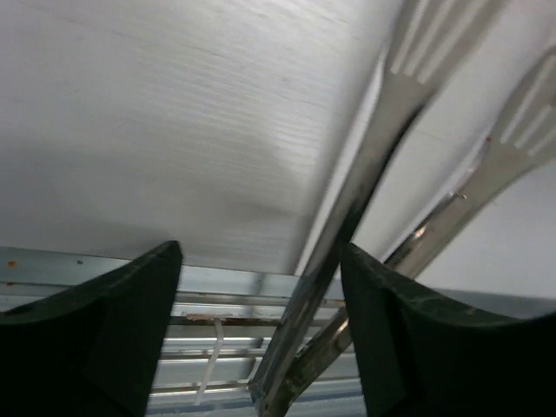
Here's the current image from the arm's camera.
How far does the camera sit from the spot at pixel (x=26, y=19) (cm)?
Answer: approx. 10 centimetres
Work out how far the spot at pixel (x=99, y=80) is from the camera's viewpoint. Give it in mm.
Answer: approx. 117 millimetres
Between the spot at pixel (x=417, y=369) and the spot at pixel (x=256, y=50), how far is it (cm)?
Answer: approx. 12 centimetres
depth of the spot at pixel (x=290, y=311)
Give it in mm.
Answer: approx. 178 millimetres
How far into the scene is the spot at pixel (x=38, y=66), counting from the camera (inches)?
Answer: approx. 4 inches
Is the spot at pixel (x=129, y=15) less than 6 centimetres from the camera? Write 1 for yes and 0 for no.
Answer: 0
